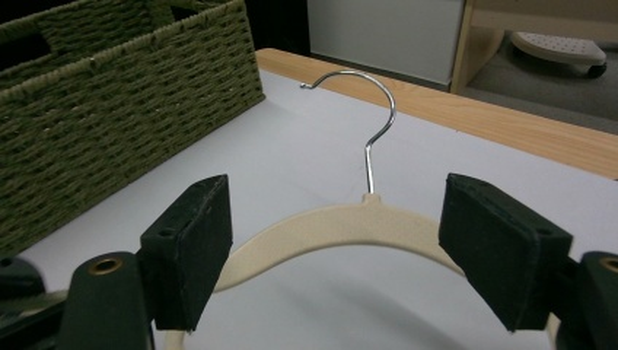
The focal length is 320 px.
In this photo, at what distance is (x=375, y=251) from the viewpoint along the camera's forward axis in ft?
0.75

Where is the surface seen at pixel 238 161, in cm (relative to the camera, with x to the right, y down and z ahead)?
(-7.2, -1.4, 32.5)

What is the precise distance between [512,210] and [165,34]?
0.31m

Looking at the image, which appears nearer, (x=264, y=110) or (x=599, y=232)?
(x=599, y=232)

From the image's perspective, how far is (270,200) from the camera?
279 mm

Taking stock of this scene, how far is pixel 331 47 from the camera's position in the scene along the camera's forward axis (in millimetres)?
1638

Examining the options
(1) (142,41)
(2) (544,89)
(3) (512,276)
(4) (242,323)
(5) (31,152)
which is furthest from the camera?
(2) (544,89)

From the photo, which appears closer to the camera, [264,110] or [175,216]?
[175,216]

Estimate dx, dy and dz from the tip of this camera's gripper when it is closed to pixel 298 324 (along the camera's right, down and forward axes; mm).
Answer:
(-15, 87, 86)

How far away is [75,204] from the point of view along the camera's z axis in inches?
11.33

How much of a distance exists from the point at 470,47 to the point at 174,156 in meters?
1.36

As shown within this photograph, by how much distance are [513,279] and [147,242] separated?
0.265 ft

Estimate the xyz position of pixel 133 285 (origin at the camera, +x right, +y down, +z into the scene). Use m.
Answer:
(-0.033, 0.021, 0.060)

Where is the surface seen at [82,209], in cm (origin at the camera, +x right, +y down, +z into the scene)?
(-21.1, 3.2, 29.4)

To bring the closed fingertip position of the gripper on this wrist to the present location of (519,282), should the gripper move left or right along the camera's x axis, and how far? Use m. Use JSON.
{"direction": "right", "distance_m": 0.038}

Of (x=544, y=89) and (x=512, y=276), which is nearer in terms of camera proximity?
(x=512, y=276)

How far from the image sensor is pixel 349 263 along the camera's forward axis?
22.4 centimetres

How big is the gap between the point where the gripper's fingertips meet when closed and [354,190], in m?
0.17

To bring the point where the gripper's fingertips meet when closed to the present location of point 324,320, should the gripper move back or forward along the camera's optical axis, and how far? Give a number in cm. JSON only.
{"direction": "forward", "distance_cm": 8.5}

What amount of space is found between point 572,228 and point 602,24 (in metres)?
1.16

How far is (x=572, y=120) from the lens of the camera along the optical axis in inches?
47.47

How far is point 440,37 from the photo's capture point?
127.5 cm

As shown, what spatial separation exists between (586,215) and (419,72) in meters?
1.33

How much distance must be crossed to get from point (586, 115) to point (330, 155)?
4.595ft

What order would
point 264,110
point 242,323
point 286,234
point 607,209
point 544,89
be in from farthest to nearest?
point 544,89 → point 264,110 → point 607,209 → point 242,323 → point 286,234

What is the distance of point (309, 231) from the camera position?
4.64 inches

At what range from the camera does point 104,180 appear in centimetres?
29.9
